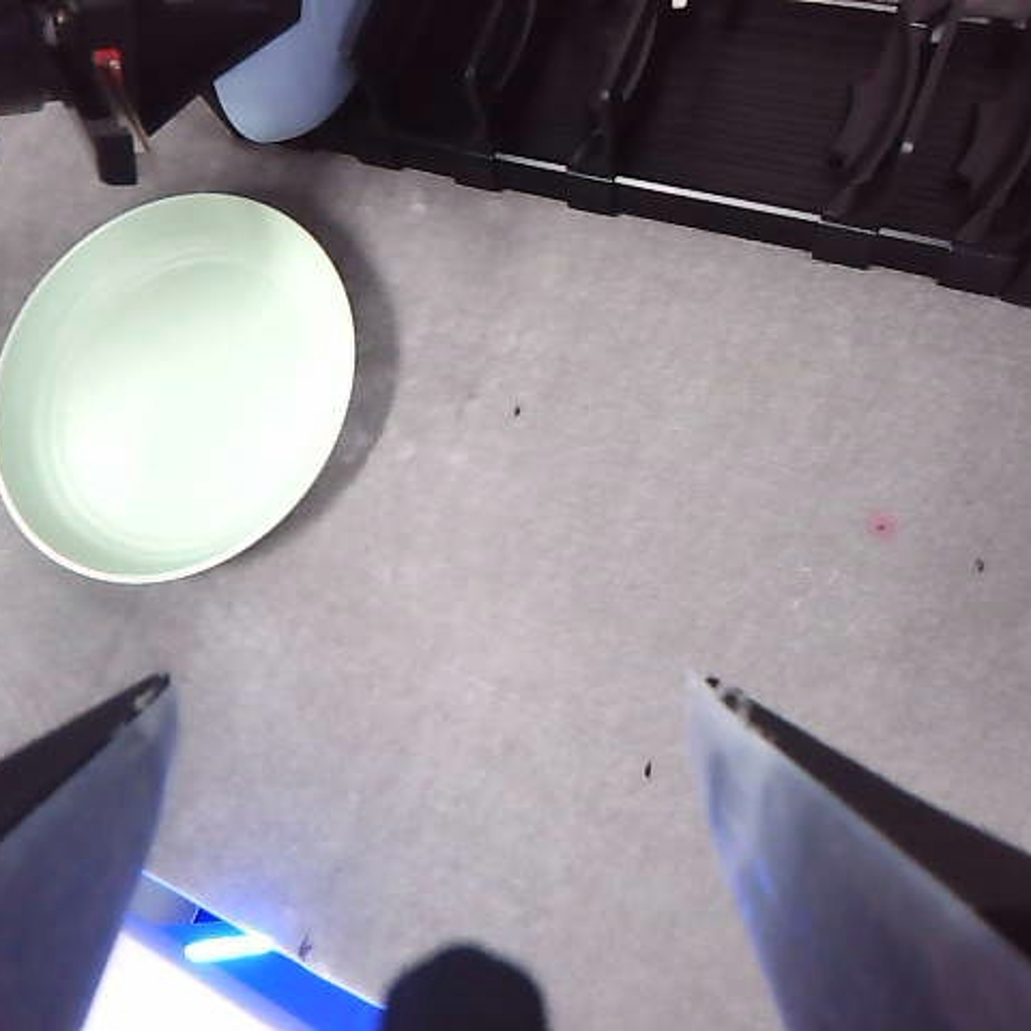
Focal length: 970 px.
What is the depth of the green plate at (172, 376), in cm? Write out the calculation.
True size ≈ 19.8 cm
Edge pixels: (26, 535), (316, 245)
Size in pixels = sqrt((316 - 26)^2 + (535 - 245)^2) = 410 px
Depth = focal length * true size / size in pixels = 970 * 19.8 / 410 = 46.8 cm
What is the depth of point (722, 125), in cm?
43.3
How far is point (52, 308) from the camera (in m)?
0.502
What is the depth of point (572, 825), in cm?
38.9
